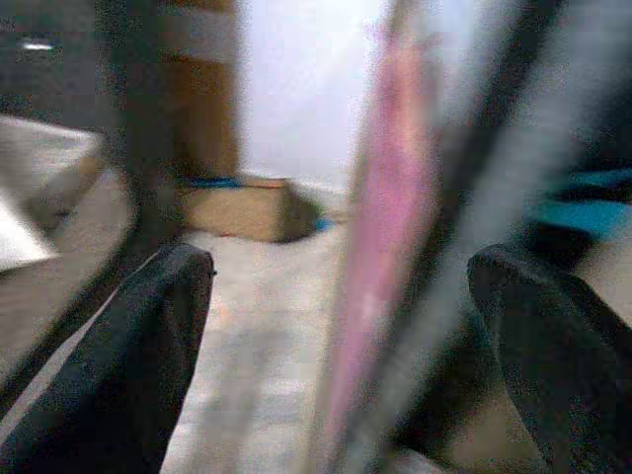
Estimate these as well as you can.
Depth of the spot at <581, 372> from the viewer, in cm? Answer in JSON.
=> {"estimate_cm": 6}
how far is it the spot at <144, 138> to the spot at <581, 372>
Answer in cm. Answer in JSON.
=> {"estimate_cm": 91}
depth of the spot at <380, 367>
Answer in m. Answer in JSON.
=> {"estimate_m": 0.25}
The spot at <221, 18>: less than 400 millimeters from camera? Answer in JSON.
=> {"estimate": false}
